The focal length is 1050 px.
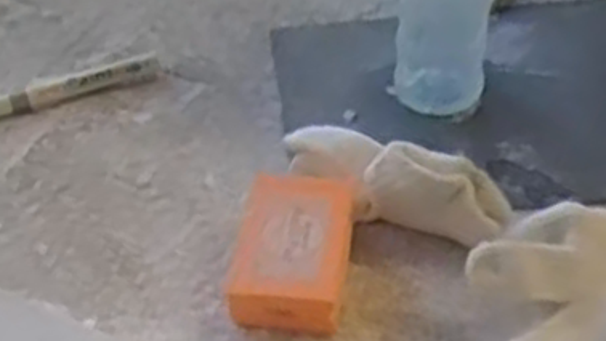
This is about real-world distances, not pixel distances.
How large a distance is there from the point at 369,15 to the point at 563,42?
14.4 centimetres

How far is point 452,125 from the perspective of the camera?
71.7 cm

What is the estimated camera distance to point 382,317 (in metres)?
0.588

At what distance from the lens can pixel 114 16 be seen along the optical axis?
33.42 inches

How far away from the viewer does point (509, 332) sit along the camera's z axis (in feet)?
1.894

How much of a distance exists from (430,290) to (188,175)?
0.181 m

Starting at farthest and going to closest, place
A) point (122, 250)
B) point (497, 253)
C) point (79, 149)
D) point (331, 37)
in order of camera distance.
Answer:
point (331, 37)
point (79, 149)
point (122, 250)
point (497, 253)

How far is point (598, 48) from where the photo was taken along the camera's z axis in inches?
31.13

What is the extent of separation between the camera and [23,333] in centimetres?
57.6

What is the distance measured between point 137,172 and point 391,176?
0.179 metres

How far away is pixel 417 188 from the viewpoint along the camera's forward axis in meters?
0.610

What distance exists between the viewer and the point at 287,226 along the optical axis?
59.9 centimetres

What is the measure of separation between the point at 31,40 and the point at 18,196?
0.191 meters

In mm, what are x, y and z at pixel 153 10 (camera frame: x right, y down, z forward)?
(-122, -131, 853)

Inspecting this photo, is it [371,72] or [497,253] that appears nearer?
[497,253]

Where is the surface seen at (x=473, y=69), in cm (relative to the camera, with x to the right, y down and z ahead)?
(11.1, -6.7, 71.6)

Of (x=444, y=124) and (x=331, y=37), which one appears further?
(x=331, y=37)

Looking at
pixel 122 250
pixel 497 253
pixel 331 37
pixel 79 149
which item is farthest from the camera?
pixel 331 37

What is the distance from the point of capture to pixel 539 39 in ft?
2.620

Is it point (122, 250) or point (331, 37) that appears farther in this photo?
point (331, 37)

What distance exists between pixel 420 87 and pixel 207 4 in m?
0.212

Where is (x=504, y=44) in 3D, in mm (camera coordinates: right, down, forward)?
(144, -92, 788)

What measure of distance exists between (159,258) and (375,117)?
0.188 metres
